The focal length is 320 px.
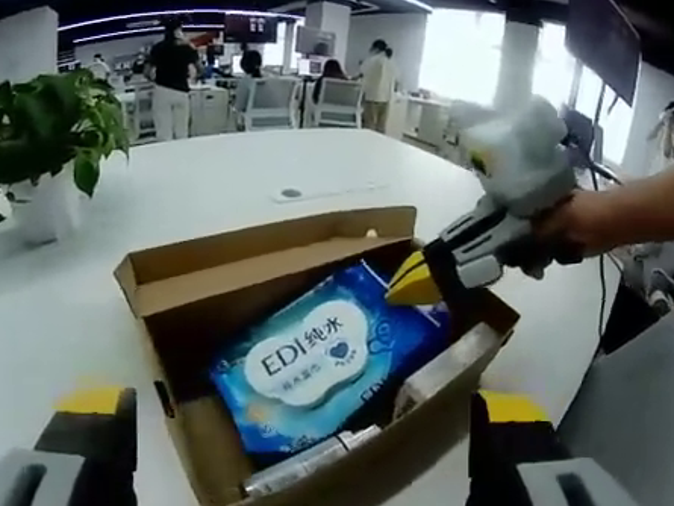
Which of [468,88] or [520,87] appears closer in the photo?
[520,87]

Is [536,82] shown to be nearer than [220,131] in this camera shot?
No

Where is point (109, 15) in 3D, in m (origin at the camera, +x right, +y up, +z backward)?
(-4.000, 4.353, -3.455)

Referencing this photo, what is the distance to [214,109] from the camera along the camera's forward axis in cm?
266.2

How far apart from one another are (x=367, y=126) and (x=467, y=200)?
3166 millimetres

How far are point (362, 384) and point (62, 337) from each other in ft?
1.072

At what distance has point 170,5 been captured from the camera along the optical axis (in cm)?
402.7

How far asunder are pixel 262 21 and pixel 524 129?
11.257 feet

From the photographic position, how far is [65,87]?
276mm

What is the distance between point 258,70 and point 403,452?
9.588 feet

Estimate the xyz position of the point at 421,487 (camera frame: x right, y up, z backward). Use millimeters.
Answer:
(74, -189, -203)

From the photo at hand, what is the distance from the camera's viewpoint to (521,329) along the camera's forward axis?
14.85 inches

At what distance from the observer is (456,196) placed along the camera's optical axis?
77.2cm

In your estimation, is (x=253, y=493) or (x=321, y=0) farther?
(x=321, y=0)

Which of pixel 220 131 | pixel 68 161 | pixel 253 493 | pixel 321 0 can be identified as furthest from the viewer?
pixel 321 0

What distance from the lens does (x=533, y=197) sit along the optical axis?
0.190 meters

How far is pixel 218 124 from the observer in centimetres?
276.5

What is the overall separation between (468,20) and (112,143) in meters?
5.322

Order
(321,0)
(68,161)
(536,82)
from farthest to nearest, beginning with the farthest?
1. (321,0)
2. (536,82)
3. (68,161)

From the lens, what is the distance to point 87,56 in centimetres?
383.1

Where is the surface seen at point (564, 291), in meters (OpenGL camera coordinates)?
(0.412, -0.071, -0.468)

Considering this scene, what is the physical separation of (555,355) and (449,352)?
0.225m

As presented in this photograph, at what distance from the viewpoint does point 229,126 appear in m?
2.836
